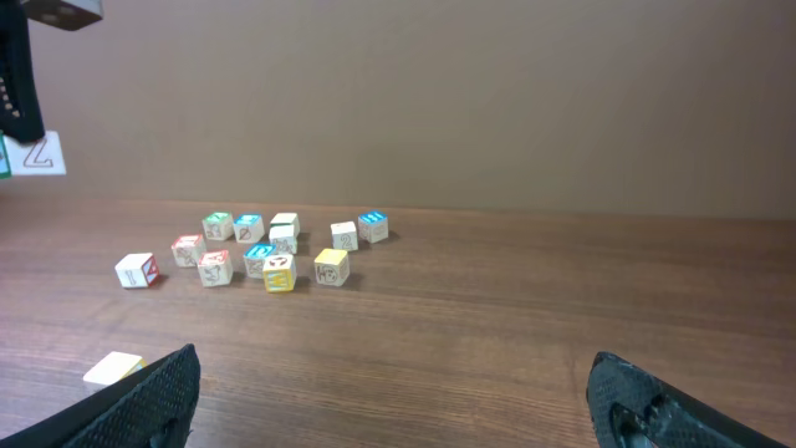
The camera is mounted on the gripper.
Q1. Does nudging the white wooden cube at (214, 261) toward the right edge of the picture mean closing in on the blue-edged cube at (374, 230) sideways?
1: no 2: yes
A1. 2: yes

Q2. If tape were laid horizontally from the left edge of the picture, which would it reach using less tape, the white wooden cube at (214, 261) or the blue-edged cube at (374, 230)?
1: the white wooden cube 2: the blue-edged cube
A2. 1: the white wooden cube

